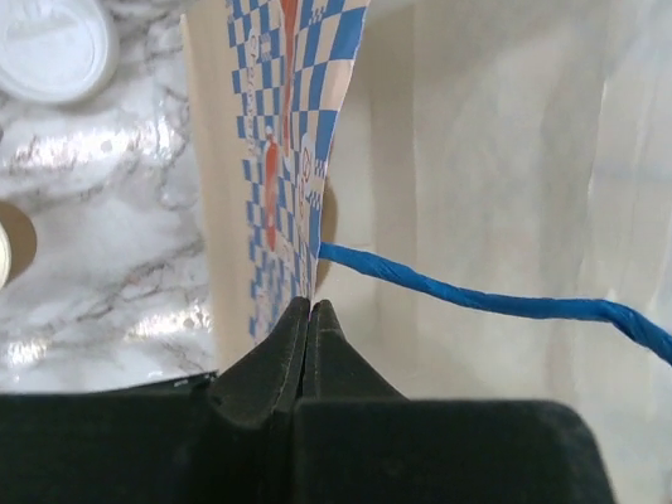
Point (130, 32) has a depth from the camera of 0.390 m.
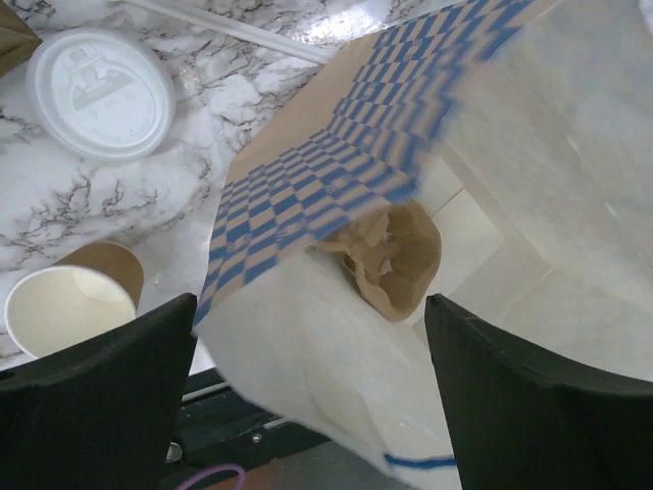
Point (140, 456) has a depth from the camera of 0.101 m.
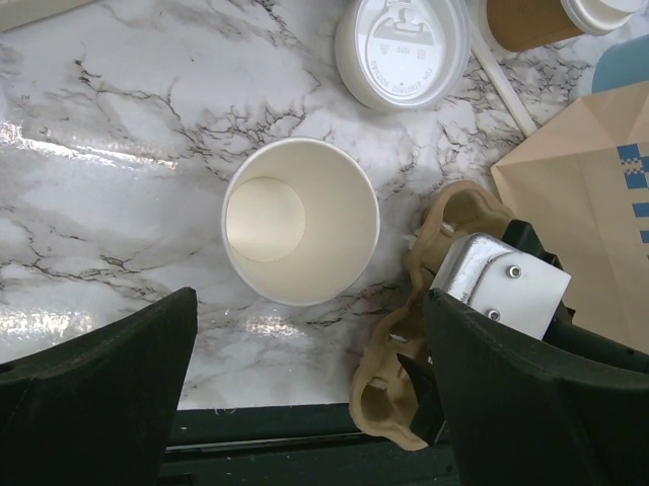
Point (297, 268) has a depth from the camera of 0.271 m.
